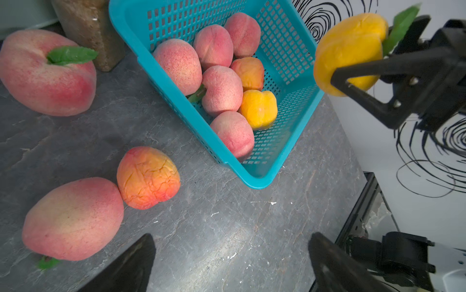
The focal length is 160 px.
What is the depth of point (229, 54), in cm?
28.7
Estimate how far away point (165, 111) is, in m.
0.27
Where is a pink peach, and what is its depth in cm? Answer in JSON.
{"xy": [73, 219], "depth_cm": 14.3}
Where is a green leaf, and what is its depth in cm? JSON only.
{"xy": [399, 30], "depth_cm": 15.4}
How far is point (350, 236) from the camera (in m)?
0.43
